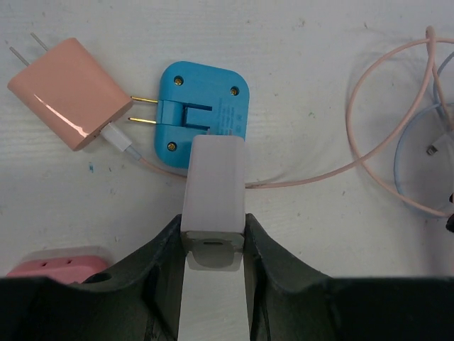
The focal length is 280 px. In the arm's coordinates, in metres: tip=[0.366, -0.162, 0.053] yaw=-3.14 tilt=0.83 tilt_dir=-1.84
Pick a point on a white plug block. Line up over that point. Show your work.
White plug block: pixel (215, 185)
Where the gripper would land: (216, 218)
Gap right in the picture ≈ -0.006 m
Gap up in the picture ≈ 0.021 m
Picture right, in the arm's axes = (cos(yaw), sin(yaw)) = (cos(-3.14), sin(-3.14)) = (-1.000, -0.002)
Picture up, in the arm's axes = (-sin(yaw), cos(yaw)) = (0.002, -1.000)
Move = gap right × picture right + gap up × picture up = -0.006 × (-1.000, -0.002) + 0.021 × (0.002, -1.000) = (0.006, -0.021) m
Goal = tip + move = (0.366, -0.162) + (0.006, -0.021) = (0.372, -0.183) m
Length of the move = √(0.006² + (-0.021)²) = 0.022 m
Lined up already (within 0.02 m)? 0.022 ≥ 0.02, so no
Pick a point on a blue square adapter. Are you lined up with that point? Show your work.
Blue square adapter: pixel (206, 106)
Where the gripper would land: (216, 218)
Gap right in the picture ≈ 0.000 m
Gap up in the picture ≈ 0.064 m
Picture right, in the arm's axes = (cos(yaw), sin(yaw)) = (cos(-3.14), sin(-3.14)) = (-1.000, -0.002)
Picture up, in the arm's axes = (-sin(yaw), cos(yaw)) = (0.002, -1.000)
Move = gap right × picture right + gap up × picture up = 0.000 × (-1.000, -0.002) + 0.064 × (0.002, -1.000) = (0.000, -0.064) m
Goal = tip + move = (0.366, -0.162) + (0.000, -0.064) = (0.366, -0.226) m
Length of the move = √(0.000² + (-0.064)²) = 0.064 m
Lined up (within 0.02 m)? 0.064 ≥ 0.02, so no
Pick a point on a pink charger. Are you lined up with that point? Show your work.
Pink charger: pixel (67, 92)
Where the gripper would land: (216, 218)
Gap right in the picture ≈ -0.074 m
Gap up in the picture ≈ 0.065 m
Picture right, in the arm's axes = (cos(yaw), sin(yaw)) = (cos(-3.14), sin(-3.14)) = (-1.000, -0.002)
Picture up, in the arm's axes = (-sin(yaw), cos(yaw)) = (0.002, -1.000)
Move = gap right × picture right + gap up × picture up = -0.074 × (-1.000, -0.002) + 0.065 × (0.002, -1.000) = (0.074, -0.065) m
Goal = tip + move = (0.366, -0.162) + (0.074, -0.065) = (0.440, -0.227) m
Length of the move = √(0.074² + (-0.065)²) = 0.098 m
Lined up (within 0.02 m)? 0.098 ≥ 0.02, so no
